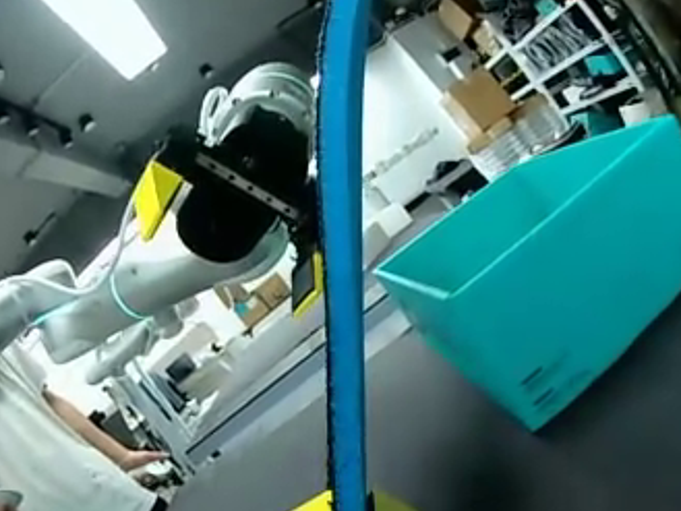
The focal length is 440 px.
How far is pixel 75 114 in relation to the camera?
3383 mm

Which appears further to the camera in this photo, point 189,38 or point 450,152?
point 450,152

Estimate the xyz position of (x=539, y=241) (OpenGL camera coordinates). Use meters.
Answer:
(0.144, 0.015, -0.296)

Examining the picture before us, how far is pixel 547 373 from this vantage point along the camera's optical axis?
0.30m

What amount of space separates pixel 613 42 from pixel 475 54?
7.810 feet

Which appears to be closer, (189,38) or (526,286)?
(526,286)

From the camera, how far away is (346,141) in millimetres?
79

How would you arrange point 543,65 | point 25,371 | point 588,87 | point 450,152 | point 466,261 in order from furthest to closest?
point 450,152 → point 543,65 → point 588,87 → point 25,371 → point 466,261

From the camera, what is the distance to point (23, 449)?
2.277 ft

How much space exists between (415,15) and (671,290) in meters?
5.34

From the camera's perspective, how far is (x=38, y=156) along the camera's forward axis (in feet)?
9.21

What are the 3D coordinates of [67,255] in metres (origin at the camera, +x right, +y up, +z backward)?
(-3.326, 0.141, -4.585)

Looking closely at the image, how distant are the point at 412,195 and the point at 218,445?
3768 mm

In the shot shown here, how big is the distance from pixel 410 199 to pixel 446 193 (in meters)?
1.05

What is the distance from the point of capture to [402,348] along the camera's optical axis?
2.311 ft

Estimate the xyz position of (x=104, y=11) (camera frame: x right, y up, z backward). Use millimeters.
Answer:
(-1077, 1189, -1578)

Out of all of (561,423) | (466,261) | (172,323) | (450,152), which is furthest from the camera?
(450,152)

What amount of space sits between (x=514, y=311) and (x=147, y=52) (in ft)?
8.24

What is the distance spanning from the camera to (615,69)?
100.16 inches

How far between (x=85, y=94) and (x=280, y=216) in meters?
3.99

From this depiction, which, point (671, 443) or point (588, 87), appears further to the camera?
point (588, 87)

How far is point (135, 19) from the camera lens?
1.80 metres

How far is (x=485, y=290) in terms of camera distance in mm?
294
